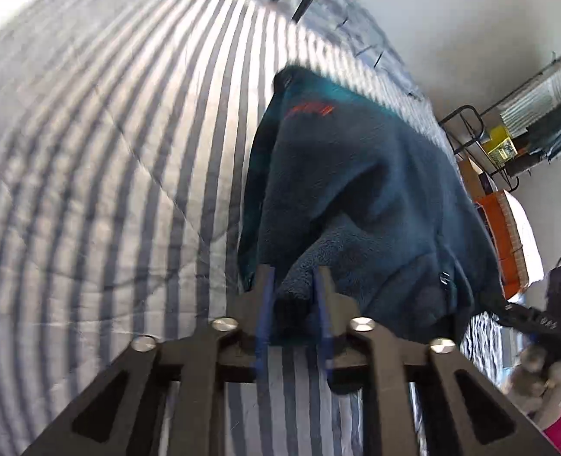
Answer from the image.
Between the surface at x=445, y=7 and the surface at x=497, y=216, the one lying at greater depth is the surface at x=497, y=216.
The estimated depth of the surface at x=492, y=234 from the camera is 144 cm.
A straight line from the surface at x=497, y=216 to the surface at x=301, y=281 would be 200 cm long.
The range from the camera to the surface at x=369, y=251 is 13 cm.
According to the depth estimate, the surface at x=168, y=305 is 15 cm from the camera.
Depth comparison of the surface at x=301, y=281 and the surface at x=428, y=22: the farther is the surface at x=428, y=22.
